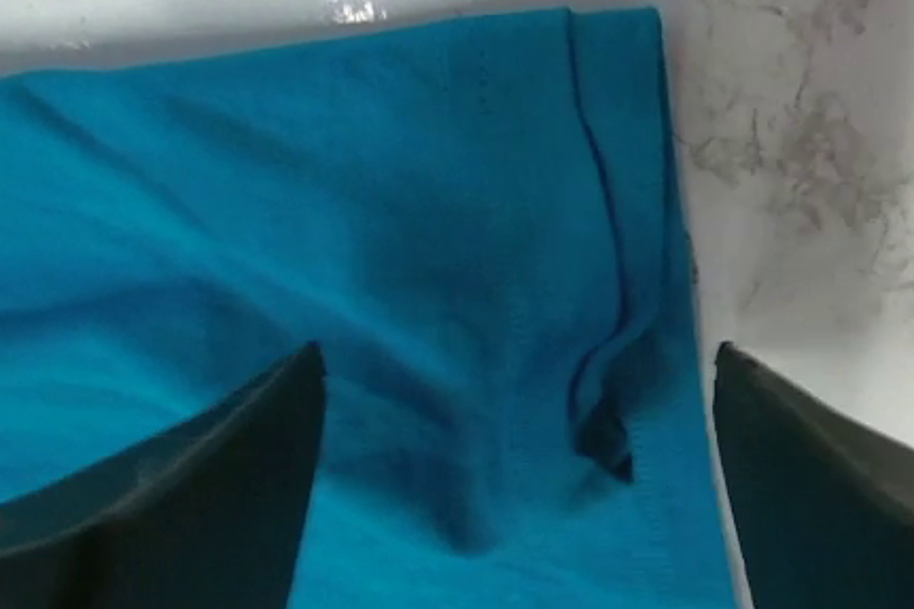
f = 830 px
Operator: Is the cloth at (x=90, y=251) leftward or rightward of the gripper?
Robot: Pretty sure it's left.
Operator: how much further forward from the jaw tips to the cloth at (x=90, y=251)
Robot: 2.8 cm forward.
